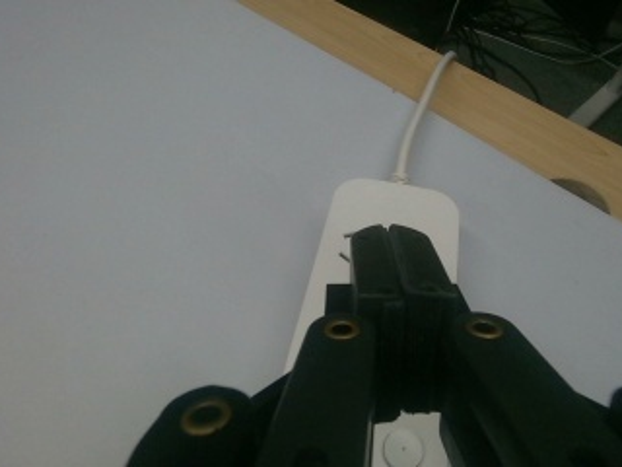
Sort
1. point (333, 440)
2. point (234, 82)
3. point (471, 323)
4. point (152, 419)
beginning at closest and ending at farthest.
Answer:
1. point (333, 440)
2. point (471, 323)
3. point (152, 419)
4. point (234, 82)

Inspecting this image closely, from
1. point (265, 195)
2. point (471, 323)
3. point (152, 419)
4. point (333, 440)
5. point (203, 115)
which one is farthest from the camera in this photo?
point (203, 115)

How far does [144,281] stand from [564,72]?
1.721m

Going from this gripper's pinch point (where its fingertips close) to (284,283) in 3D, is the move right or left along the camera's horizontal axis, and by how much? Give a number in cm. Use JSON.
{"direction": "left", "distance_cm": 3.0}

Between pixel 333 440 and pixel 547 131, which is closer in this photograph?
pixel 333 440

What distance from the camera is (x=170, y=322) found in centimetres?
21.7

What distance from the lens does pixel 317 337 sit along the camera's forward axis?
0.231 ft

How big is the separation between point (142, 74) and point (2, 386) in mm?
237

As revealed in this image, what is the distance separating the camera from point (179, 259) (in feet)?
0.781

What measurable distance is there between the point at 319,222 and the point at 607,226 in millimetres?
177

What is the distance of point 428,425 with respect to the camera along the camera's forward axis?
0.511 feet

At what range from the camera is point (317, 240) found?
245 mm

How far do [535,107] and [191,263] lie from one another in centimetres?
30.1

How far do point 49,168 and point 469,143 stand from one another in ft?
0.910

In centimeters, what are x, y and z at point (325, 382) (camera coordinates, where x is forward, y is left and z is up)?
(6.0, -0.2, -2.1)

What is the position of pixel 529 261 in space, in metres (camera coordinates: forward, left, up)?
(0.234, -0.125, -0.016)

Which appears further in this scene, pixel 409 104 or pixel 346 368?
pixel 409 104

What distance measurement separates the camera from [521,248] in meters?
0.239

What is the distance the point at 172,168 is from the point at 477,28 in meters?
1.750

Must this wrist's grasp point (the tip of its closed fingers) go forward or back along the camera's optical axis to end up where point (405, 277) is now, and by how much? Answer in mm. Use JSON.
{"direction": "back", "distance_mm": 33}

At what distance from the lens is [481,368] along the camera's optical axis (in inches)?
2.39

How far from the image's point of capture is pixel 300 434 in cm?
5.1

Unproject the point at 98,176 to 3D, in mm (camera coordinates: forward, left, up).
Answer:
(275, 134, 36)

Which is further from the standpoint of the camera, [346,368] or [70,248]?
[70,248]

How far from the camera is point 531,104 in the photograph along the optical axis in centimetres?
34.6

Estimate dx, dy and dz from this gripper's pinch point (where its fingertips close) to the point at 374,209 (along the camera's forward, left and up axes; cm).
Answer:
(10.6, -1.6, 1.9)

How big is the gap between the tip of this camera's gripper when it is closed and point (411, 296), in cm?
3.9
